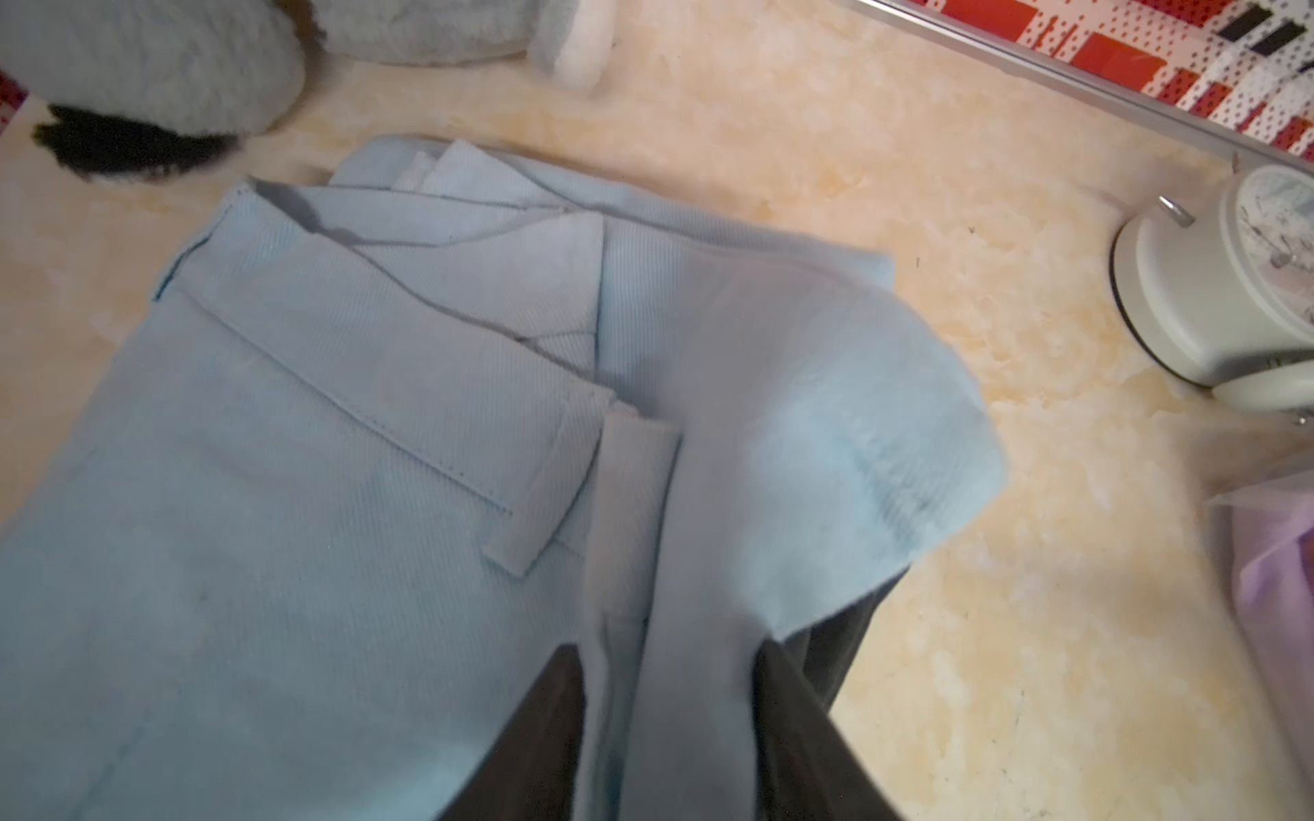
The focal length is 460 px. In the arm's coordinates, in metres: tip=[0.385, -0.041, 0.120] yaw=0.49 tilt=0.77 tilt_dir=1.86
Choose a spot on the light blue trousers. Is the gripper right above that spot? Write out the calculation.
Light blue trousers: pixel (321, 497)
Spot straight below the gripper: (616, 605)
Gap right in the picture ~ -0.102 m
Gap up in the picture ~ 0.038 m
Picture right, in the arm's axes = (cos(yaw), sin(yaw)) = (cos(0.49), sin(0.49)) = (0.882, 0.471)
Picture up, in the arm's axes = (-sin(yaw), cos(yaw)) = (-0.471, 0.882)
Move = gap right * picture right + gap up * picture up = -0.102 * (0.882, 0.471) + 0.038 * (-0.471, 0.882) = (-0.108, -0.015) m
New position = tip + move = (0.385, -0.041) + (-0.108, -0.015) = (0.277, -0.056) m
Distance to move = sqrt((-0.108)**2 + (-0.015)**2) = 0.109 m
Lined up (within 0.02 m)? 0.109 >= 0.02, so no
